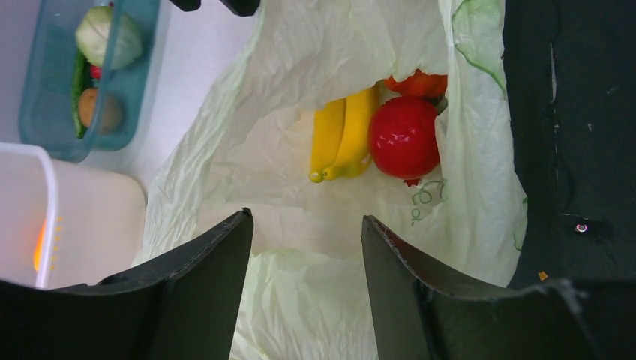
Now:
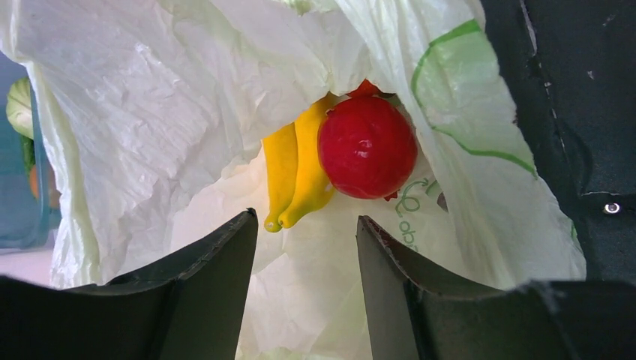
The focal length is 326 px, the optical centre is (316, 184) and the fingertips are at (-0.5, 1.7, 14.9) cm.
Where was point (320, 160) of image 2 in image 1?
[367, 139]
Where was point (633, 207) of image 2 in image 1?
[597, 230]
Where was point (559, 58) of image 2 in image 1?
[570, 108]
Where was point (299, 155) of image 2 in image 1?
[345, 130]
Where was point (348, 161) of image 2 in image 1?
[392, 143]
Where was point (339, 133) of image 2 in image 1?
[390, 120]
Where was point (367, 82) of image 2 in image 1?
[422, 75]
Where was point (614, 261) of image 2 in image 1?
[573, 269]
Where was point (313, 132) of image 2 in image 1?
[362, 115]
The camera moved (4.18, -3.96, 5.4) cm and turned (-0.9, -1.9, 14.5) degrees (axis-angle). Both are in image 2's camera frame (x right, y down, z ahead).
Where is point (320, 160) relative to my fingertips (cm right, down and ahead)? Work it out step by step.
Same point in image 1: (367, 139)
Lens distortion: small
Corrected for the turn = (367, 139) rotated by (0.9, 1.9, -14.5) degrees = (364, 121)
Parallax in x = 364 − 320 = 44 px
Pixels from centre = 364 − 316 = 48 px
Depth = (focal length × move right − pixels from centre × move ahead) ÷ parallax = (326 × 4.18 − 48 × 5.4) ÷ 44 = (1362.68 − 259.2) ÷ 44 = 1103.48 ÷ 44 = 25.1 cm
Right of the camera = (x − centre x) × depth ÷ focal length = (320 − 316) × 25.1 ÷ 326 = 0.3 cm
Down from the camera = (y − centre y) × depth ÷ focal length = (160 − 184) × 25.1 ÷ 326 = -1.8 cm
Offset = (right, down, depth) − fingertips = (0.3, -1.8, 25.1) − (-0.5, 1.7, 14.9) = (0.8, -3.5, 10.2) cm
Between the fingers? no
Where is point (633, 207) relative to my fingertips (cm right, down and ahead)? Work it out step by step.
Same point in image 1: (597, 230)
Lens distortion: small
Corrected for the turn = (597, 230) rotated by (0.9, 1.9, -14.5) degrees = (618, 151)
Parallax in y = 151 − 207 = -56 px
Pixels from centre = 151 − 184 = -33 px
Depth = (focal length × move down − pixels from centre × move ahead) ÷ parallax = (326 × (-3.96) − (-33) × 5.4) ÷ (-56) = (-1290.96 − (-178.2)) ÷ (-56) = -1112.76 ÷ (-56) = 19.9 cm
Right of the camera ≈ 19.7 cm
Down from the camera ≈ 1.4 cm
Offset = (right, down, depth) − fingertips = (19.7, 1.4, 19.9) − (-0.5, 1.7, 14.9) = (20.2, -0.3, 5.0) cm
Between the fingers? no
